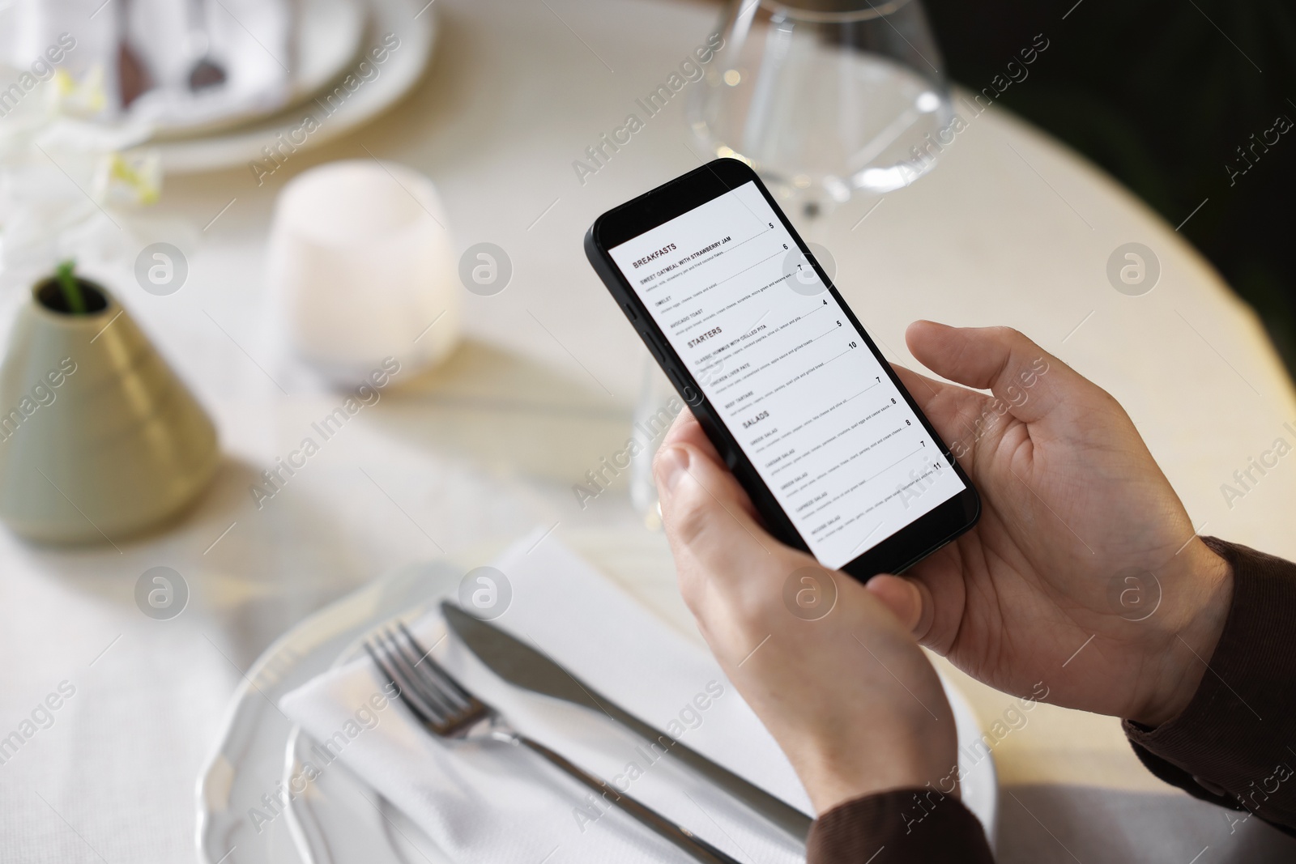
the white candle depth from viewpoint ... 0.573 m.
depth to the black smartphone ... 0.463 m.
depth order the spot at x=493, y=53 vs the silver knife @ x=586, y=695 - farther ... The spot at x=493, y=53.
estimated depth of the spot at x=487, y=45 ... 0.794 m.
the spot at x=148, y=461 camera distance ... 0.522 m.
